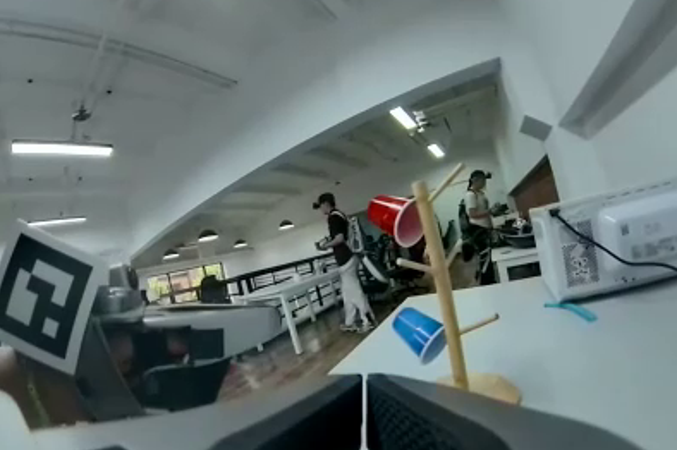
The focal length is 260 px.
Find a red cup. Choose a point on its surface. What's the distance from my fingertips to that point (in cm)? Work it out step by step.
Where the fingertips would meet: at (348, 366), depth ≈ 10.7 cm
Red cup: at (394, 213), depth ≈ 35.2 cm
Forward = object depth − fingertip depth = 35.2 − 10.7 = 24.5 cm
Right of the fingertips ≈ 4.9 cm
Down from the fingertips ≈ -9.7 cm
Distance = √(forward² + right² + down²) = √(24.5² + 4.9² + (-9.7)²) = 26.8 cm
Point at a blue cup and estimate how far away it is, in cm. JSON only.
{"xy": [416, 330], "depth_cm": 36.4}
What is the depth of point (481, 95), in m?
3.486
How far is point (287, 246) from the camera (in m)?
5.147
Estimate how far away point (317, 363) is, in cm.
239.7
